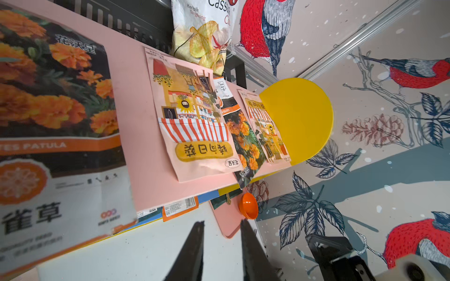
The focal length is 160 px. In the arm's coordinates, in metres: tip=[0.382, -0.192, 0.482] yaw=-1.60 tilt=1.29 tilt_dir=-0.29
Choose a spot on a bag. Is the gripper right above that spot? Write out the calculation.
Bag: pixel (196, 133)
Going straight down, the gripper lands at: (85, 268)
Offset right in the picture ≈ 0.004 m
Offset up in the picture ≈ 0.109 m
Picture right, in the arm's axes = (cos(yaw), sin(yaw)) = (cos(-1.60), sin(-1.60)) = (-0.029, -1.000)
Picture up, in the arm's axes = (-sin(yaw), cos(yaw)) = (1.000, -0.029)
Move = offset right × picture right + offset up × picture up = 0.004 × (-0.029, -1.000) + 0.109 × (1.000, -0.029) = (0.109, -0.007) m
Target = tip + move = (0.382, -0.192) + (0.109, -0.007) = (0.491, -0.199) m
Length of the move = √(0.109² + (-0.007)²) = 0.109 m
Lined up (within 0.02 m)? 0.109 ≥ 0.02, so no
